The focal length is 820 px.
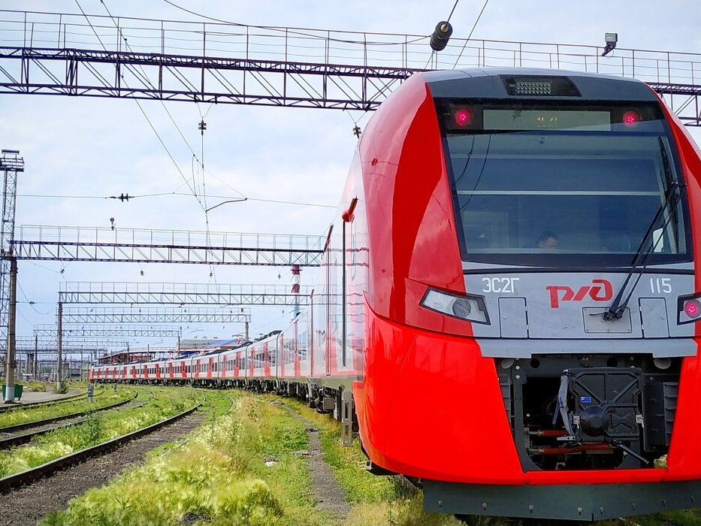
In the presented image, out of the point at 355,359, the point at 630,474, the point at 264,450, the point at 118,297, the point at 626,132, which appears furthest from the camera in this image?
the point at 118,297

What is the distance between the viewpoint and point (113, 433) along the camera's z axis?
1812 centimetres

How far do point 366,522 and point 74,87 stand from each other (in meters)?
13.7

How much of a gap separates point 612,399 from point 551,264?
938 millimetres

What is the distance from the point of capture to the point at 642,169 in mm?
5864

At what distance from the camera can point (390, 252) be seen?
5.46 meters

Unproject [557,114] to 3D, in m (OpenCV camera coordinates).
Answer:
(1.50, -1.08, 5.95)

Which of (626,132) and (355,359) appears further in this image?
(355,359)

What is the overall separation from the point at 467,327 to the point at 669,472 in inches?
61.0

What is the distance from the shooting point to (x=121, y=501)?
23.0 feet

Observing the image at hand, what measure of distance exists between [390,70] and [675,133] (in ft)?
42.6

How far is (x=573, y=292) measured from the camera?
5213 millimetres

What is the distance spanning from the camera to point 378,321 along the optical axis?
546cm

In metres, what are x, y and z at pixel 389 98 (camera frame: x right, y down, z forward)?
(0.31, -1.31, 6.55)

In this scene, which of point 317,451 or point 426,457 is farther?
point 317,451

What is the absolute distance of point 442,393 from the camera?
16.4ft

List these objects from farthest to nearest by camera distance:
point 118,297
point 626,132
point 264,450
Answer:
point 118,297 > point 264,450 > point 626,132

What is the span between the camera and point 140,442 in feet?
53.6

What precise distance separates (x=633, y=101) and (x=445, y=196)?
67.1 inches

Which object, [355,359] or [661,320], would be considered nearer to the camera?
[661,320]

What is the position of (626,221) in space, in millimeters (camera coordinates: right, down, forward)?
(1911, -289, 5652)

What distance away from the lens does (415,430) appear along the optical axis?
507 cm

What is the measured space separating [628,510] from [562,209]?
2026mm
